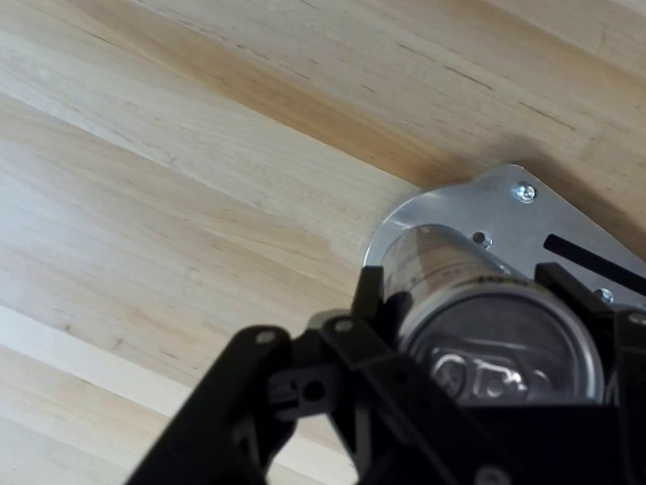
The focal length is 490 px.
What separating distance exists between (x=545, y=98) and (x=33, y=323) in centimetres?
45.2

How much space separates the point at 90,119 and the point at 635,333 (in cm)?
39.6

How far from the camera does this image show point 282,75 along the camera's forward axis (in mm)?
367

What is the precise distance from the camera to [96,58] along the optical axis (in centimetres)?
38.4

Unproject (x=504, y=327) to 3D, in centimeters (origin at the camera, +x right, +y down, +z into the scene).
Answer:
(4.6, 2.1, 12.0)

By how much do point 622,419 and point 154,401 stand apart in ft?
1.406

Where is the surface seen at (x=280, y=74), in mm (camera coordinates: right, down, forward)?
(-30, -123, 368)

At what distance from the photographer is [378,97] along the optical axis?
36.2cm

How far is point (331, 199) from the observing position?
0.384m

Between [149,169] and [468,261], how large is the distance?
313 millimetres

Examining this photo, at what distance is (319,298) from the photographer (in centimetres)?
40.4

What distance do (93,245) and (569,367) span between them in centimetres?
39.0

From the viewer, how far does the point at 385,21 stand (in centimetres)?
34.9

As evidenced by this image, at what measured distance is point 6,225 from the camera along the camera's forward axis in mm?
427

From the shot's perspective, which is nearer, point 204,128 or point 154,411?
point 204,128

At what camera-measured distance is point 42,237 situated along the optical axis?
0.425 meters

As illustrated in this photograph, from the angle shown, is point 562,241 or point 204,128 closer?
point 562,241

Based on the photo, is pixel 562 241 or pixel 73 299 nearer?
pixel 562 241

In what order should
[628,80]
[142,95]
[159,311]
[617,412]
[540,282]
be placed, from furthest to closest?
[159,311], [142,95], [628,80], [540,282], [617,412]

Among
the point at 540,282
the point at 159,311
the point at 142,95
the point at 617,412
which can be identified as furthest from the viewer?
the point at 159,311

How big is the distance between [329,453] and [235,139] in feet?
0.910

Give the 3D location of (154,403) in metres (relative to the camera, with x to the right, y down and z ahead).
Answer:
(-0.146, 0.141, 0.446)

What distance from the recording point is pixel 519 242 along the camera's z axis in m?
0.353
